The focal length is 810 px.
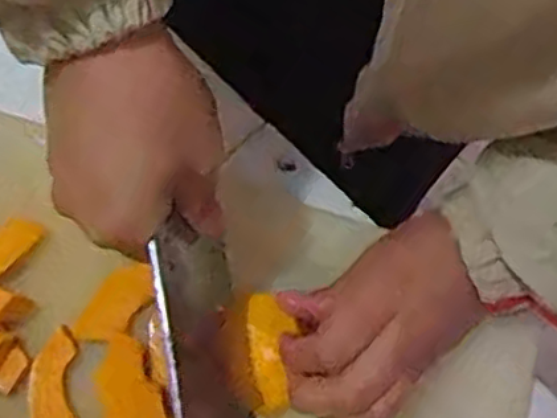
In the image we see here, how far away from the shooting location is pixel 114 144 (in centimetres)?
30.9

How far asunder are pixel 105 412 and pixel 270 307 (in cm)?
10.0

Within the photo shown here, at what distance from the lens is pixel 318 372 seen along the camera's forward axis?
0.381 metres

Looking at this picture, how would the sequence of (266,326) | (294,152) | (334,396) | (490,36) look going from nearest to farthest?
(490,36), (334,396), (266,326), (294,152)

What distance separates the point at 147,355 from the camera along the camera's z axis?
16.66 inches

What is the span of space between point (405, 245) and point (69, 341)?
18.1 centimetres

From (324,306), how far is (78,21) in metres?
0.200

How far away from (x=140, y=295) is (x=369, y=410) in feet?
0.454

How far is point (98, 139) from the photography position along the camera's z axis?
0.311 metres

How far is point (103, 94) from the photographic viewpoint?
0.992ft

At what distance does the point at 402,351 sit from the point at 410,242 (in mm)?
53

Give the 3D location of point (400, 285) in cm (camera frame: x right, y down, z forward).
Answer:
(5.8, 3.6, 39.1)

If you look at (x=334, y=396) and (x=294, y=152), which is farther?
(x=294, y=152)

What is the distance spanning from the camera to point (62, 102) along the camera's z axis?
31.6 centimetres

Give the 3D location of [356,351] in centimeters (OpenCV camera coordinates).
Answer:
(3.6, 6.6, 38.0)

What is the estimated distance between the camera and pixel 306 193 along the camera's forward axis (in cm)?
48.1

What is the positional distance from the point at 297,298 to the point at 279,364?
36 mm

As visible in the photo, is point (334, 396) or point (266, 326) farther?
point (266, 326)

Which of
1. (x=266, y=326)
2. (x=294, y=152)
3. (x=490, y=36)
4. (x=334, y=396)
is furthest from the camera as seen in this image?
(x=294, y=152)

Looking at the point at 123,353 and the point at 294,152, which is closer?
the point at 123,353

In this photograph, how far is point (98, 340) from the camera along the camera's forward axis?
42.8 centimetres

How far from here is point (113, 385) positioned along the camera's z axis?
422mm

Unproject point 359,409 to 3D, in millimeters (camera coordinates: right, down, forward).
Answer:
(37, 92, 377)
